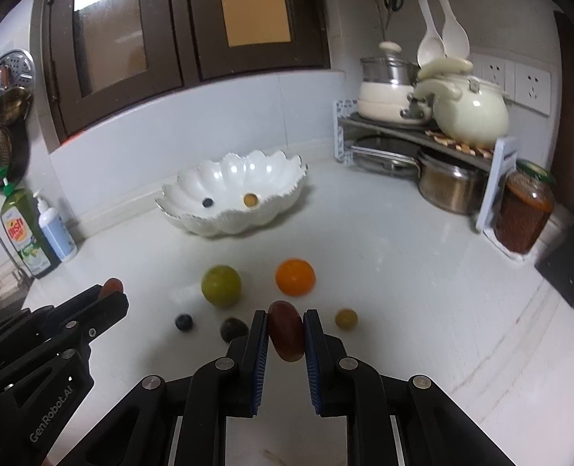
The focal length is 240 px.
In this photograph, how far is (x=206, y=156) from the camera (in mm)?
538

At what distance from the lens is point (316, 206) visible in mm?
447

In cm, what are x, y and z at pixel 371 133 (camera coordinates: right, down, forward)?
(23.5, -28.1, 61.7)

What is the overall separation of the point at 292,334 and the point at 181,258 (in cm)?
30.9

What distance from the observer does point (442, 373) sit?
6.76 inches

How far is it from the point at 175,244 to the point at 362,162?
500 mm

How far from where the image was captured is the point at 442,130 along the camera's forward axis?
362 mm

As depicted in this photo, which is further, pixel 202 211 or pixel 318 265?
pixel 202 211

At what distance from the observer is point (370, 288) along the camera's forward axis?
0.28 meters

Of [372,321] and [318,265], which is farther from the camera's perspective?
[318,265]

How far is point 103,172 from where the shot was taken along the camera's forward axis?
1.455 feet

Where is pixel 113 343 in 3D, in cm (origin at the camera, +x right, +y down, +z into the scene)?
(-22.7, 13.9, 23.4)

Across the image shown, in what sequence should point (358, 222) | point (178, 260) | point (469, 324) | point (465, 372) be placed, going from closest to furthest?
point (465, 372) → point (469, 324) → point (178, 260) → point (358, 222)

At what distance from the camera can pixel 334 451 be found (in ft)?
0.44

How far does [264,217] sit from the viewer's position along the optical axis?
36.1 cm

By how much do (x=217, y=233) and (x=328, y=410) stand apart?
340mm

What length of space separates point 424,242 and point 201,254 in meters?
0.35

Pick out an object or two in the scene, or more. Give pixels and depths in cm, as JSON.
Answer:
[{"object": "small dark blue berry", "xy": [184, 321], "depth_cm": 24.7}]
